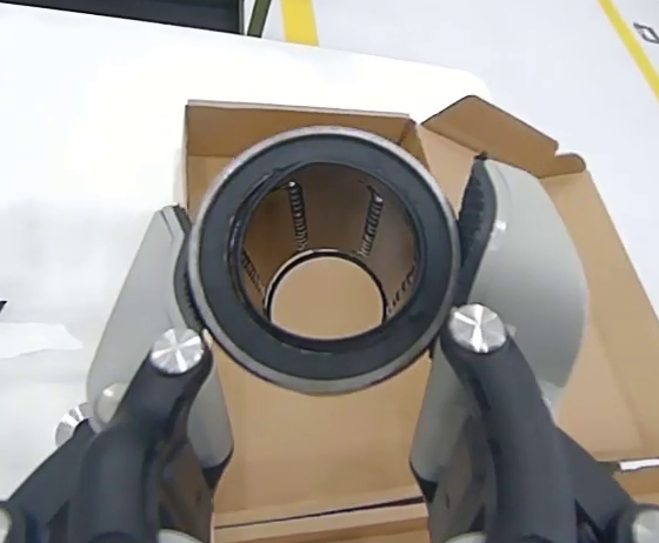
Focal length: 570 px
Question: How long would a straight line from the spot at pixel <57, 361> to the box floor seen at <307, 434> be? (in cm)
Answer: 18.5 cm

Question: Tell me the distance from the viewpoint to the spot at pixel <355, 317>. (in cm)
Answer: 47.7 cm

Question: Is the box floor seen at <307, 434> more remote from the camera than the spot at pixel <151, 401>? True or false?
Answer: True

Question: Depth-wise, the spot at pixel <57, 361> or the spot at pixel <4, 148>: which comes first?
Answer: The spot at pixel <57, 361>

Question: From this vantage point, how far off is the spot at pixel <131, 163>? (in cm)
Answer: 49.5 cm

